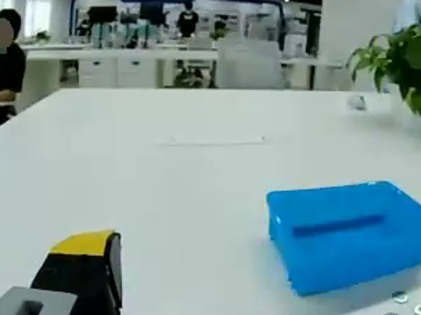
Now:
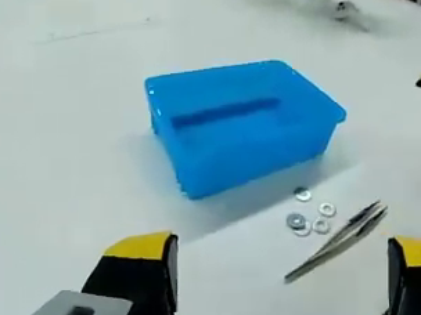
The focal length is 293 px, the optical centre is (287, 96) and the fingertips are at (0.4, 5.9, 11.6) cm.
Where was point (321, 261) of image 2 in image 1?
out of view
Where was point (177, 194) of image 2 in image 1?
[288, 290]
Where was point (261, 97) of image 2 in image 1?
[369, 214]
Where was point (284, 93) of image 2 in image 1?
[390, 210]
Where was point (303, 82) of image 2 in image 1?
[407, 200]
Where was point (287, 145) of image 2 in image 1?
[389, 255]
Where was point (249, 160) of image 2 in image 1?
[357, 266]
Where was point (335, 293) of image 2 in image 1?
out of view
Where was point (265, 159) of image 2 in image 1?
[370, 266]
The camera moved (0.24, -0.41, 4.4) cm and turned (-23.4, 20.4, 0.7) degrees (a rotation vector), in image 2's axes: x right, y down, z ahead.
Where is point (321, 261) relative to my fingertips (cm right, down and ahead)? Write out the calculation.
In image 1: out of view, so can't triangulate
Depth ≈ 19.8 cm
Right of the camera ≈ 2.6 cm
Down from the camera ≈ 12.6 cm
From the fingertips = (right, down, depth) - fingertips = (2.6, 12.6, 19.8) - (0.4, 5.9, 11.6) = (2.2, 6.7, 8.2) cm
Is that point where the fingertips would close? no
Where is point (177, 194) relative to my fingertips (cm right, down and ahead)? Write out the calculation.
In image 1: (288, 290)
Lens distortion: too large to triangulate
Depth ≈ 22.2 cm
Right of the camera ≈ -9.1 cm
Down from the camera ≈ 8.1 cm
From the fingertips = (right, down, depth) - fingertips = (-9.1, 8.1, 22.2) - (0.4, 5.9, 11.6) = (-9.5, 2.2, 10.6) cm
Is that point where the fingertips would close? no
